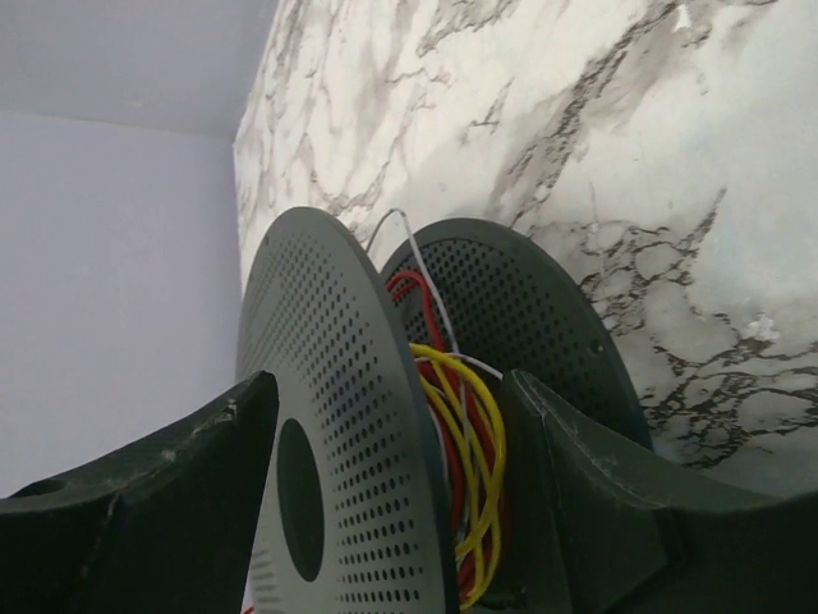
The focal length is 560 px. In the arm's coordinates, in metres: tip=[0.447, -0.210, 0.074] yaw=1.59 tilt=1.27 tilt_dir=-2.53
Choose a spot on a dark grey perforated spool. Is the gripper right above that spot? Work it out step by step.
Dark grey perforated spool: at (352, 553)
Where the gripper would land: (391, 383)
Gap right in the image ≈ -0.009 m
Gap up in the image ≈ -0.046 m
Image right, in the arm's axes = (cos(yaw), sin(yaw)) = (cos(1.59), sin(1.59)) = (-0.019, 1.000)
Image up, in the arm's axes = (-sin(yaw), cos(yaw)) = (-1.000, -0.019)
Move = gap right × image right + gap up × image up = -0.009 × (-0.019, 1.000) + (-0.046) × (-1.000, -0.019) = (0.046, -0.008) m
Target = tip + move = (0.447, -0.210) + (0.046, -0.008) = (0.493, -0.218) m
Length of the move = √(0.046² + (-0.008)²) = 0.047 m
Lined up (within 0.02 m)? 0.047 ≥ 0.02, so no
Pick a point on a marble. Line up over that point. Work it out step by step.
Marble: at (706, 140)
Where the gripper would land: (391, 383)
Gap right in the image ≈ 0.058 m
Gap up in the image ≈ 0.058 m
Image right, in the arm's axes = (cos(yaw), sin(yaw)) = (cos(1.59), sin(1.59)) = (-0.019, 1.000)
Image up, in the arm's axes = (-sin(yaw), cos(yaw)) = (-1.000, -0.019)
Move = gap right × image right + gap up × image up = 0.058 × (-0.019, 1.000) + 0.058 × (-1.000, -0.019) = (-0.059, 0.057) m
Target = tip + move = (0.447, -0.210) + (-0.059, 0.057) = (0.388, -0.153) m
Length of the move = √((-0.059)² + 0.057²) = 0.082 m
Lined up to begin with (within 0.02 m)? 0.082 ≥ 0.02, so no
